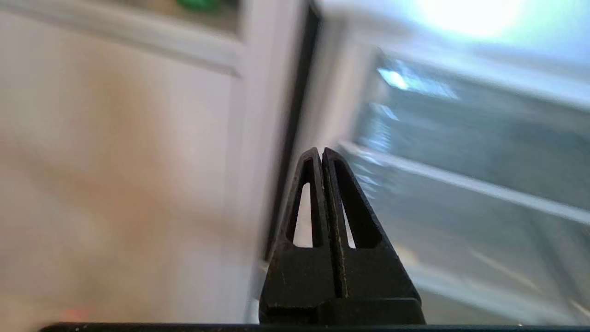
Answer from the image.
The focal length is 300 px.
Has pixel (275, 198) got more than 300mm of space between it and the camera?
Yes.
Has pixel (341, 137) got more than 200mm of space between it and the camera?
Yes.
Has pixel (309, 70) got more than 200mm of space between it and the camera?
Yes.
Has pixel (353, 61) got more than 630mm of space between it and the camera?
No.
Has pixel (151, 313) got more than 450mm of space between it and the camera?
Yes.
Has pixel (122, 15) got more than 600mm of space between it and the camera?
No.
